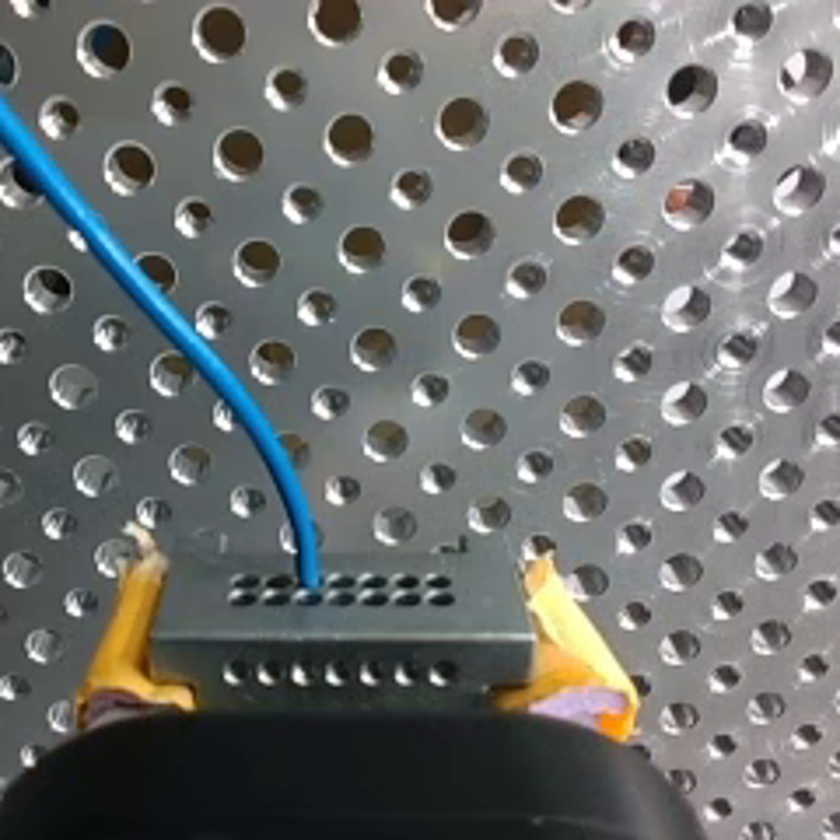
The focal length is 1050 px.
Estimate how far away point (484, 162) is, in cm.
19.1
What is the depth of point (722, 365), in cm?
21.0
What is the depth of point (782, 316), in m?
0.205
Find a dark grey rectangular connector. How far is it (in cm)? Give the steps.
Location: (404, 638)
Endpoints: (155, 629), (530, 634)
Size in the image = √((530 − 155)² + (634 − 629)²) = 375 px
Actual size ≈ 4.0 cm
Depth = focal length × actual size ÷ size in the image = 1050 × 4.0 ÷ 375 = 11.2 cm
